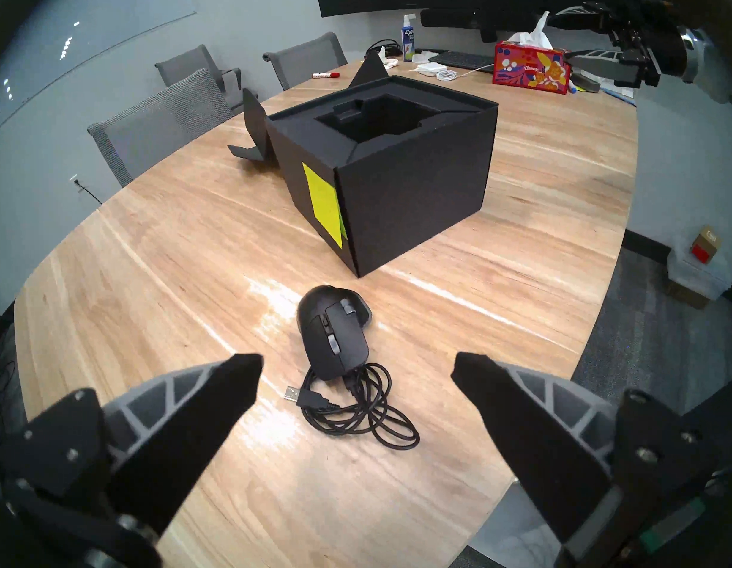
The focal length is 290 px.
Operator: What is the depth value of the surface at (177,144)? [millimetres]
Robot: Around 842mm.
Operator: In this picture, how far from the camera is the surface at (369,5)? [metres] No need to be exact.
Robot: It's roughly 1.10m from the lens.
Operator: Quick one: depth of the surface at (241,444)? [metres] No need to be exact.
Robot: Roughly 0.26m.
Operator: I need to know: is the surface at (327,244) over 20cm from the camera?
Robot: yep
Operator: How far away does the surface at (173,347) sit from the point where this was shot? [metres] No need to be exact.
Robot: Maybe 0.33m.
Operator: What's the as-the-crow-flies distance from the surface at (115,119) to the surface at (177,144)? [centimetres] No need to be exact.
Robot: My estimate is 21cm.
